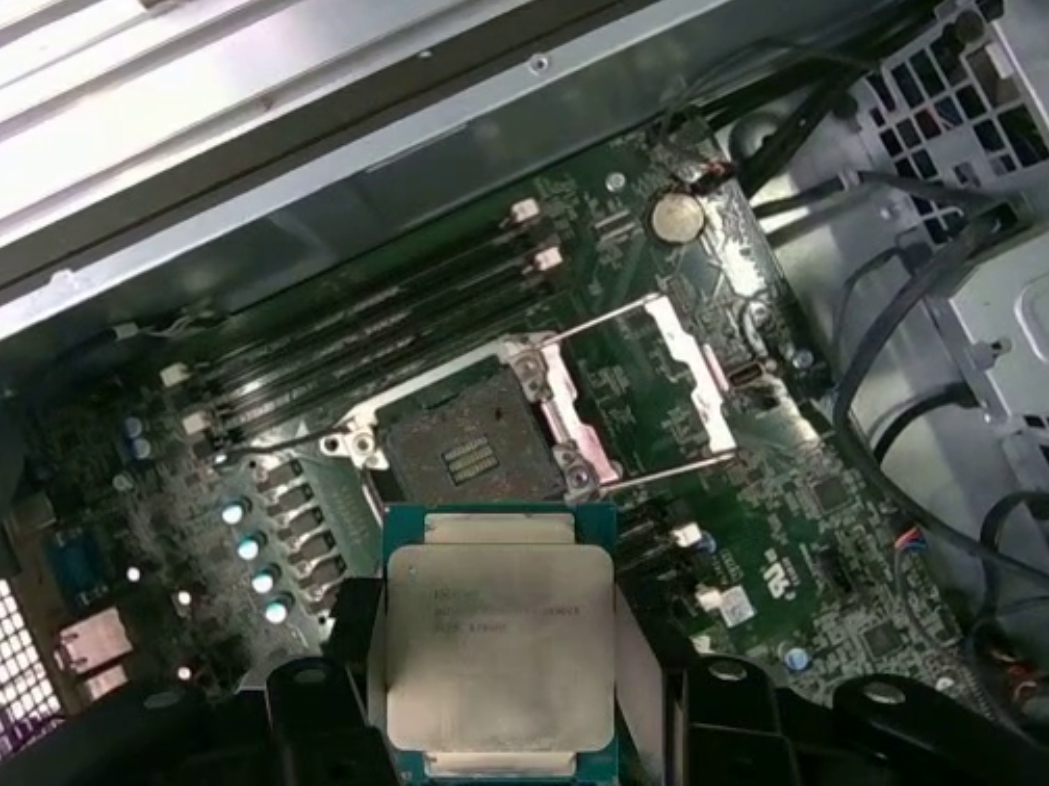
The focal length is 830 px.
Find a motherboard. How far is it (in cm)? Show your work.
Position in the image: (587, 337)
Edges: (57, 405), (819, 415)
Size in the image = √((819 - 57)² + (415 - 405)²) = 762 px
Real size ≈ 30.0 cm
Depth = focal length × real size / size in the image = 830 × 30.0 / 762 = 32.7 cm
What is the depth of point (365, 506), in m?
0.322
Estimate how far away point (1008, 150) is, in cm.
27.0
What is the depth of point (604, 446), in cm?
32.2
